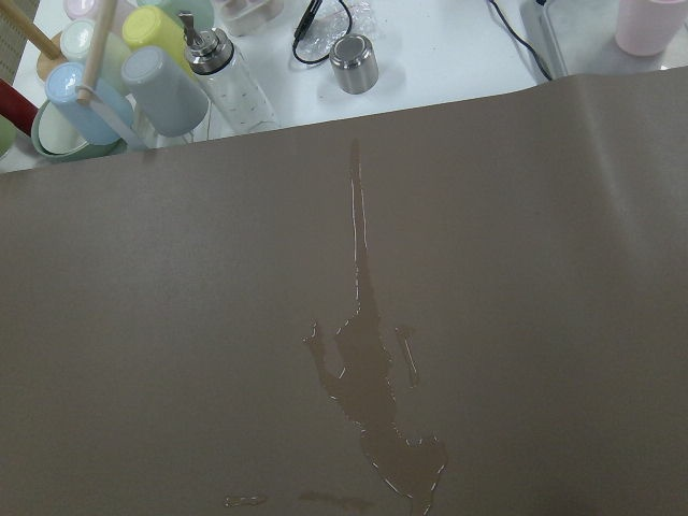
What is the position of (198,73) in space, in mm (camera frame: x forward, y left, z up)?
(540, 158, 202)

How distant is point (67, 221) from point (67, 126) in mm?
221

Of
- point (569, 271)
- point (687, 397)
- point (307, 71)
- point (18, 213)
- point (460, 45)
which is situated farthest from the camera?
point (307, 71)

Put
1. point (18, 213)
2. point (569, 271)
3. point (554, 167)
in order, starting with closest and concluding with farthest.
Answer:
point (569, 271)
point (554, 167)
point (18, 213)

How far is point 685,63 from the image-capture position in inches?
20.58

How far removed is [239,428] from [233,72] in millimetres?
371

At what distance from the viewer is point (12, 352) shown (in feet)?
1.70

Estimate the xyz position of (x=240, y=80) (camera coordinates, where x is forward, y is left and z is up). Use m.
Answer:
(0.558, 0.116, 0.202)

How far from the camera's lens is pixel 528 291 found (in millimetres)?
417

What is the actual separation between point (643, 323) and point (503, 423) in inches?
5.26

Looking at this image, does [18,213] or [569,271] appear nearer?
[569,271]

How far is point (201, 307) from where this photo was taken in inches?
19.09

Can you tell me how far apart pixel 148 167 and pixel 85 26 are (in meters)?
0.19

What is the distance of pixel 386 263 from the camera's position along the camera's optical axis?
456 mm

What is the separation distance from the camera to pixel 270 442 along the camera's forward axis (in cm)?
42.2

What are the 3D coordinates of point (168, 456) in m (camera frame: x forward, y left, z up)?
(0.438, 0.155, -0.172)

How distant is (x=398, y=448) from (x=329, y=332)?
11.3cm

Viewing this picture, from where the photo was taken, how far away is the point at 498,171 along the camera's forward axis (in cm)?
46.3

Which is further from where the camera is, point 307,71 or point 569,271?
point 307,71

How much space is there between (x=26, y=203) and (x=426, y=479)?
0.54 metres

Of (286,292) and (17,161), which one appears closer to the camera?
(286,292)

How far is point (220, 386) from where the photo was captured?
0.45 m

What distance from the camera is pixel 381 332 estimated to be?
17.08 inches
